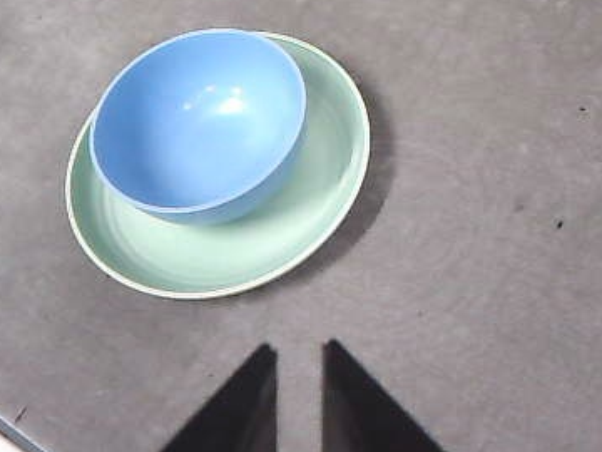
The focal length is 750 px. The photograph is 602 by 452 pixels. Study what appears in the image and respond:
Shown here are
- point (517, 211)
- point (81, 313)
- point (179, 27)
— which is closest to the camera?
point (517, 211)

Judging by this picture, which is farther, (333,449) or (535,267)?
(535,267)

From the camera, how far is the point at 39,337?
18.27 inches

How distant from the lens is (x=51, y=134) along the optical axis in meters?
0.538

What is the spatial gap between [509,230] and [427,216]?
0.154 ft

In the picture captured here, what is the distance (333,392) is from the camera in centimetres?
10.5

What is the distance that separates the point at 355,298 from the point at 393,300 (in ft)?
0.072

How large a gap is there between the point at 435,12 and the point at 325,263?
20.2 centimetres

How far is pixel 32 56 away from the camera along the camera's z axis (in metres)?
0.579

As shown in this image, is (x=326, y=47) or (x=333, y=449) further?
(x=326, y=47)

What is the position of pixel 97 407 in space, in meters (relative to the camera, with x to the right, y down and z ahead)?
(-0.116, 0.103, 0.436)

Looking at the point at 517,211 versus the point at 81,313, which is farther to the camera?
the point at 81,313

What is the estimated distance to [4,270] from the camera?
49.2 centimetres

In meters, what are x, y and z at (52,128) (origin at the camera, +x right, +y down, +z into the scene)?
(-0.179, -0.071, 0.541)

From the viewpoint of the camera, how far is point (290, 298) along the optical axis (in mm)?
442

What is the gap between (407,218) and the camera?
1.474 ft

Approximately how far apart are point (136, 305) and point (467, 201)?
20.9 centimetres

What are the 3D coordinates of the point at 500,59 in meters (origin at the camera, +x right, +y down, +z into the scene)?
(0.131, -0.109, 0.490)

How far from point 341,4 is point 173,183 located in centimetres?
18.5

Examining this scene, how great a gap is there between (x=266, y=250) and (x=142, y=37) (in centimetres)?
21.9

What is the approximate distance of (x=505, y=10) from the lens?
50.8cm

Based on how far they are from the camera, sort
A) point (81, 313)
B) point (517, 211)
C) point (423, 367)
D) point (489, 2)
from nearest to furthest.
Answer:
point (423, 367) → point (517, 211) → point (81, 313) → point (489, 2)

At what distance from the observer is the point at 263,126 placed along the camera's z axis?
481mm
